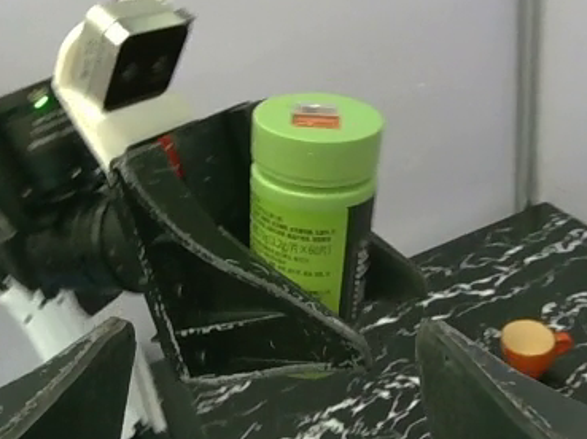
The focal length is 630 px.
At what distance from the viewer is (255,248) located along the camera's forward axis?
9.92 inches

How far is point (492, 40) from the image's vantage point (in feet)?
3.269

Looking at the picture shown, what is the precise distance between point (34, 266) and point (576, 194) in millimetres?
956

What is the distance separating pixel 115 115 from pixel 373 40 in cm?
71.2

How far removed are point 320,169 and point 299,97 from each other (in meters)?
0.043

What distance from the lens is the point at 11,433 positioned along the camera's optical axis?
0.084m

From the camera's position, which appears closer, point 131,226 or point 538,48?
point 131,226

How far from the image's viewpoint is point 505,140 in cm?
112.2

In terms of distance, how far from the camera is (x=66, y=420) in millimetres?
98

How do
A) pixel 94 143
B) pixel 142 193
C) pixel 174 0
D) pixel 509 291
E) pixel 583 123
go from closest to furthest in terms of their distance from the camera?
1. pixel 142 193
2. pixel 94 143
3. pixel 174 0
4. pixel 509 291
5. pixel 583 123

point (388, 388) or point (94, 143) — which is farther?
point (388, 388)

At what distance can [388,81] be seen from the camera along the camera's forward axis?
0.958 metres

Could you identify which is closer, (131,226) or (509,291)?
(131,226)

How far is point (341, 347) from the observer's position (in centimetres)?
23.6

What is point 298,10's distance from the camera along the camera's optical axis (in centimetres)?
83.7

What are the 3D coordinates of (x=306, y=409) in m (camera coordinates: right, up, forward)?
(0.015, -0.226, 0.761)

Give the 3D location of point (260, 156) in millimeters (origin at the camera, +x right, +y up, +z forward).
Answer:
(-12, 23, 227)

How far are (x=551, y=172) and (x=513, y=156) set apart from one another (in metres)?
0.078

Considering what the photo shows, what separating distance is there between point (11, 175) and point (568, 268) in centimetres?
78.3

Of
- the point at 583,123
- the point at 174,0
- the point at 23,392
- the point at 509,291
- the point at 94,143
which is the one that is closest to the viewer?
the point at 23,392

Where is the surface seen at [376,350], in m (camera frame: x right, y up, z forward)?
(0.106, -0.168, 0.816)

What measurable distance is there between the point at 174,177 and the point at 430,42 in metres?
0.797

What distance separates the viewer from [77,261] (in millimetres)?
315
